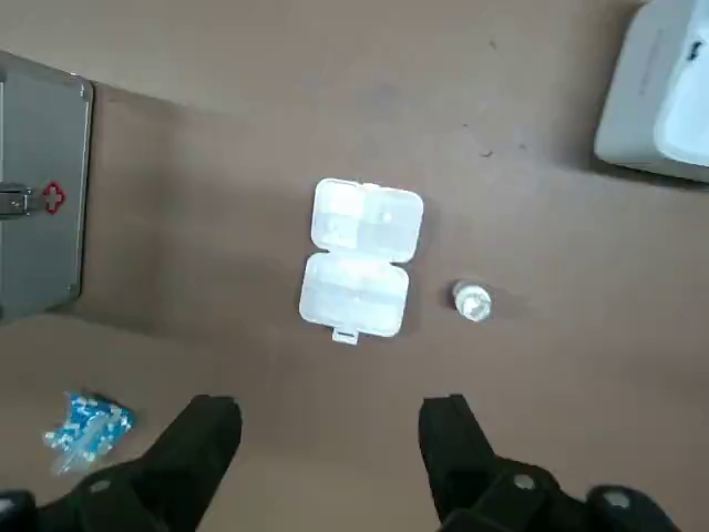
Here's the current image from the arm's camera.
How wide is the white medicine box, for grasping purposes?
I'd say 0.101 meters.
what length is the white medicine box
Roughly 0.164 meters.
